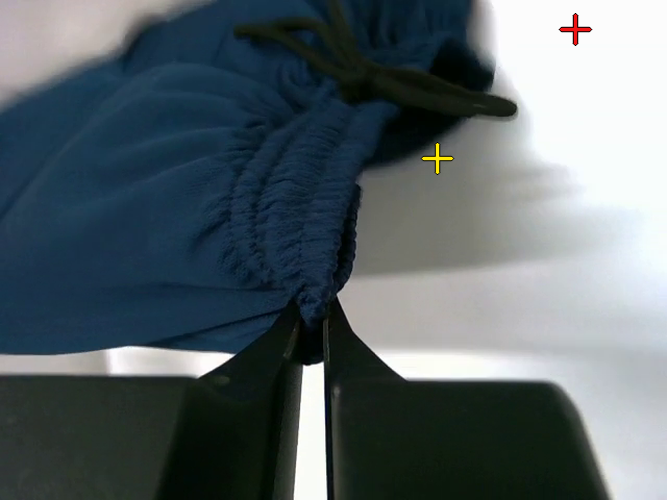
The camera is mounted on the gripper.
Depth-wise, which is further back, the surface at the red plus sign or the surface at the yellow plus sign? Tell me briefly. The more distant is the surface at the yellow plus sign.
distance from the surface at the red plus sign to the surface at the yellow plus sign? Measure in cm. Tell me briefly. Roughly 13.1 centimeters in a straight line.
